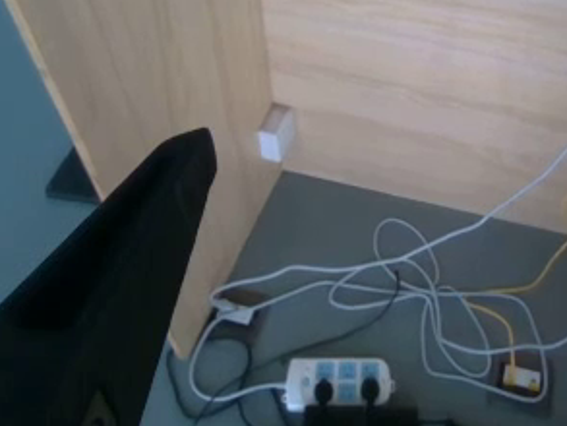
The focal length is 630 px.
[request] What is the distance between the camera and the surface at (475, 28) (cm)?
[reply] 99.4 cm
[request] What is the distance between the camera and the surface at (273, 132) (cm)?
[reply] 125.2 cm
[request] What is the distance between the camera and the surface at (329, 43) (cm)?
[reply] 112.4 cm
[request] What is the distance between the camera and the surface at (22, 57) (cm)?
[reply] 170.0 cm
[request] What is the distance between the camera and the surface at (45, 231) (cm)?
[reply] 141.5 cm
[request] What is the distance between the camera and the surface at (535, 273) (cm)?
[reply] 124.9 cm
